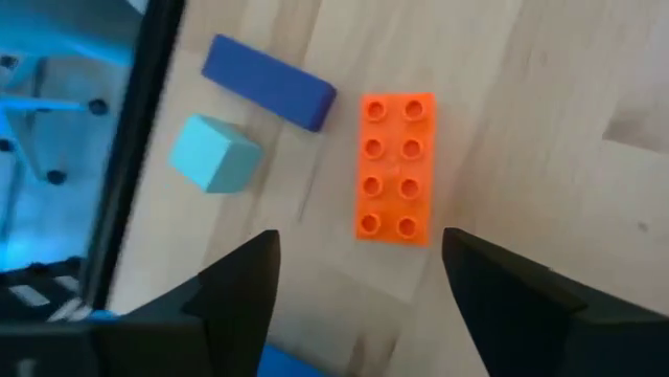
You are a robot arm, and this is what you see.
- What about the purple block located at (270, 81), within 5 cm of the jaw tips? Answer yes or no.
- No
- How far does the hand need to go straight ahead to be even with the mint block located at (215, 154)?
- About 6.3 cm
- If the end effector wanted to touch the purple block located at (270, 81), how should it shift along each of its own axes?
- 4.2 cm to the left, 4.5 cm up, 8.1 cm forward
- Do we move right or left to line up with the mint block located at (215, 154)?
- Left
